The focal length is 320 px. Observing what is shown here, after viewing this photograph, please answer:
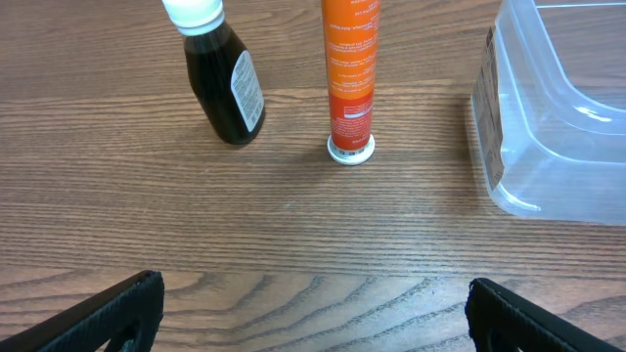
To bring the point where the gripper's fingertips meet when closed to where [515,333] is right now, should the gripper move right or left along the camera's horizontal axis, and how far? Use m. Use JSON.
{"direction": "right", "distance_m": 0.048}

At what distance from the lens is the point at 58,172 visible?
0.832ft

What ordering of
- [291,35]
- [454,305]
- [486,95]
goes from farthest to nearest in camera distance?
1. [291,35]
2. [486,95]
3. [454,305]

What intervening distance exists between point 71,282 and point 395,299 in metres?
0.204

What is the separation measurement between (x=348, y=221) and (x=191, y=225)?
10.7cm

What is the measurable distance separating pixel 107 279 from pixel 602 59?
409mm

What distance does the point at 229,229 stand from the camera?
0.695ft

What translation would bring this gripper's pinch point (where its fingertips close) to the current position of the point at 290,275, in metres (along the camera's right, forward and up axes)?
(-0.013, 0.096, -0.025)

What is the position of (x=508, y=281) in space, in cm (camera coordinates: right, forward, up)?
(10.9, 17.7, -5.9)

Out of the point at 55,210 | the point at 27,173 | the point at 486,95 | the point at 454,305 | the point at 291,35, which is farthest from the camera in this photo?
the point at 291,35

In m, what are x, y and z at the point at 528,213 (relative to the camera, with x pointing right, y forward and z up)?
(0.129, 0.190, -0.022)

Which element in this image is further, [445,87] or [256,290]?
[445,87]

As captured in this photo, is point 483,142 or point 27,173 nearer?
point 483,142

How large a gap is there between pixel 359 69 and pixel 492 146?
0.094 meters

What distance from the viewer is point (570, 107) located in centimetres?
11.8

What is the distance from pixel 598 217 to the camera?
0.178 meters

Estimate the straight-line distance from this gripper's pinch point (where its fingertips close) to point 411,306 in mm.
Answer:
104

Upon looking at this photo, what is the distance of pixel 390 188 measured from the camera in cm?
21.6

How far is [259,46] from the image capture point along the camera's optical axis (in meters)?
0.315

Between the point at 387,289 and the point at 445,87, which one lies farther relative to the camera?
the point at 445,87

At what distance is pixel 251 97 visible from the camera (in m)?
0.228

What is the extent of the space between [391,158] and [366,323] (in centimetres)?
11.2

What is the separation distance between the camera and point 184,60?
0.316 metres

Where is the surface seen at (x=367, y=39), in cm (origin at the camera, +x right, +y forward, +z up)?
(2.5, 14.8, 6.5)

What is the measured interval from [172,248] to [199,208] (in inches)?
1.24

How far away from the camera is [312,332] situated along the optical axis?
6.83 inches

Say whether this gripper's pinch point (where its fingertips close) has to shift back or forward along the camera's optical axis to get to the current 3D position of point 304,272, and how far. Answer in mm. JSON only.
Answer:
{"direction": "forward", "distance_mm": 97}
